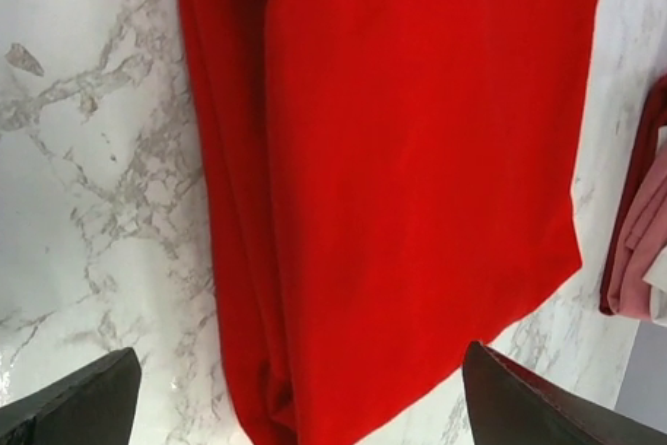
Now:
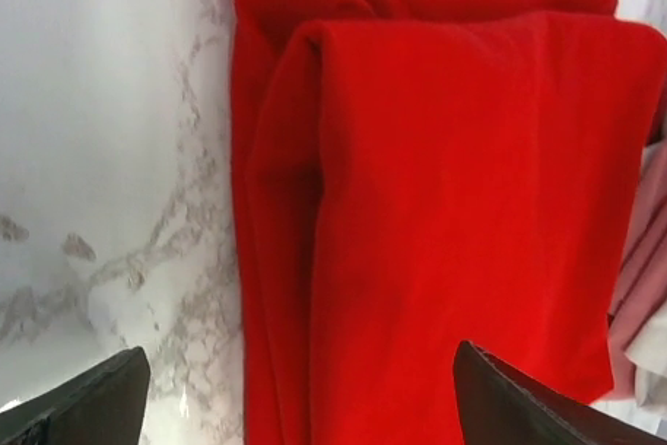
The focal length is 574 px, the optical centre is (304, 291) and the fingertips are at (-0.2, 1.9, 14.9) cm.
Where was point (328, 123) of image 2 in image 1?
out of view
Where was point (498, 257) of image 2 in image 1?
[454, 103]
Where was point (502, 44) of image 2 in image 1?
out of view
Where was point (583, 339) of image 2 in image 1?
[550, 216]
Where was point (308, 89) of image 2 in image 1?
out of view
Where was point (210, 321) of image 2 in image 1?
[170, 161]
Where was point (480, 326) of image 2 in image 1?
[442, 180]
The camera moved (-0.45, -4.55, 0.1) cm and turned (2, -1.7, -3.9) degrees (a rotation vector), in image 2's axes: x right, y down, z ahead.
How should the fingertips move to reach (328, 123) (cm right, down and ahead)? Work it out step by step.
Same point in image 1: out of view, so can't triangulate
Depth ≈ 13.2 cm
Right of the camera = (x - centre x) · depth / focal length = (328 - 304) · 13.2 / 574 = 0.6 cm
Down from the camera = (y - centre y) · depth / focal length = (123 - 291) · 13.2 / 574 = -3.9 cm
Offset = (right, down, depth) - fingertips = (0.6, -3.9, 13.2) - (-0.2, 1.9, 14.9) = (0.8, -5.8, -1.7) cm
Between the fingers? no
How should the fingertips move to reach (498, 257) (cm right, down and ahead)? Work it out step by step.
Same point in image 1: (454, 103)
Lens distortion: small
With the camera's turn undone = (454, 103) rotated by (-2, 1.7, 3.9) degrees = (482, 135)
Shift in y = 135 - 257 = -122 px
Pixels from centre = 135 - 291 = -156 px
Depth = (focal length · move down - pixels from centre · move ahead) / shift = (574 · (-4.55) - (-156) · 0.1) / (-122) = (-2611.7 - (-15.6)) / (-122) = -2596.1 / (-122) = 21.3 cm
Right of the camera = (x - centre x) · depth / focal length = (498 - 304) · 21.3 / 574 = 7.2 cm
Down from the camera = (y - centre y) · depth / focal length = (257 - 291) · 21.3 / 574 = -1.3 cm
Offset = (right, down, depth) - fingertips = (7.2, -1.3, 21.3) - (-0.2, 1.9, 14.9) = (7.4, -3.2, 6.4) cm
Between the fingers? no
